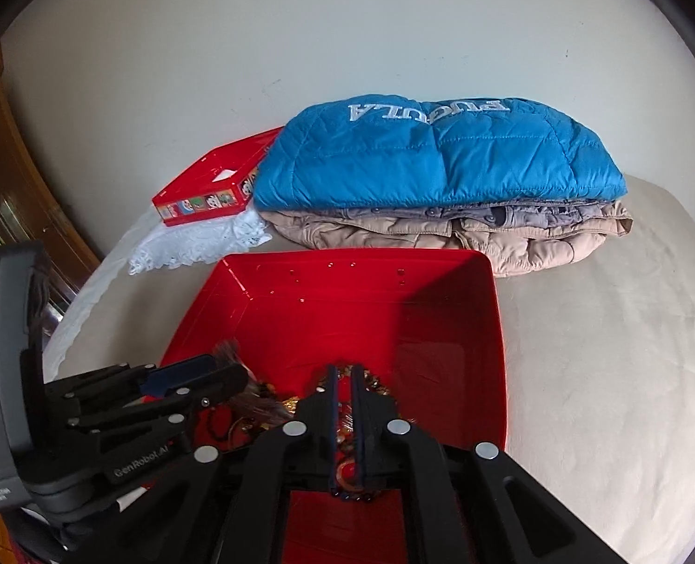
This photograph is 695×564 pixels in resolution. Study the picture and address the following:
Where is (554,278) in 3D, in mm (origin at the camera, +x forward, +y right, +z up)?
(244, 218, 8)

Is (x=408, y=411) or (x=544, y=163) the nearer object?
(x=408, y=411)

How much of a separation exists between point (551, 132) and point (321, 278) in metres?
0.313

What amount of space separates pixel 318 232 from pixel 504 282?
0.732 feet

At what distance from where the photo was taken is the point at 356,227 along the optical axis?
0.344m

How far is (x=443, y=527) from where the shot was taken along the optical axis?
3.9 cm

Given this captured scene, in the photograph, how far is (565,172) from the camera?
8.47 inches

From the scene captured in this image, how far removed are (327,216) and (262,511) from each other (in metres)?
0.330

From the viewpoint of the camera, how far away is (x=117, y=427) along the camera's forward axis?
3.11 inches

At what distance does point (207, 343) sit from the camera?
249 mm

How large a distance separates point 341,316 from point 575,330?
0.758 feet

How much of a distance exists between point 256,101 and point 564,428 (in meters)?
0.726

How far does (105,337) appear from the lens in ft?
1.127

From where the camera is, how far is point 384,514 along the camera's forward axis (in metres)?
0.147

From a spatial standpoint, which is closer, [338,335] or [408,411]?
[408,411]

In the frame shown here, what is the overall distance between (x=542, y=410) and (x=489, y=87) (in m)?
0.520

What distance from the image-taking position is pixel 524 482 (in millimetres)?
47

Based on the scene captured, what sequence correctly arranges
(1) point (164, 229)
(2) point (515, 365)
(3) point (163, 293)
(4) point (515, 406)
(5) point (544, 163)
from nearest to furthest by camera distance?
(4) point (515, 406)
(2) point (515, 365)
(5) point (544, 163)
(3) point (163, 293)
(1) point (164, 229)

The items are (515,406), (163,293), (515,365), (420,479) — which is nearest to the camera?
(420,479)

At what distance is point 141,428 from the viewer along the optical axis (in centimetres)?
7.8

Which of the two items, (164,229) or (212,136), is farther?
(212,136)

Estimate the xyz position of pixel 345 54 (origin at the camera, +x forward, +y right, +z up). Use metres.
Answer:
(0.411, 0.000, 0.429)

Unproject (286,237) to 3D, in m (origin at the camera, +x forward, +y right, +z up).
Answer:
(0.384, -0.084, 0.062)
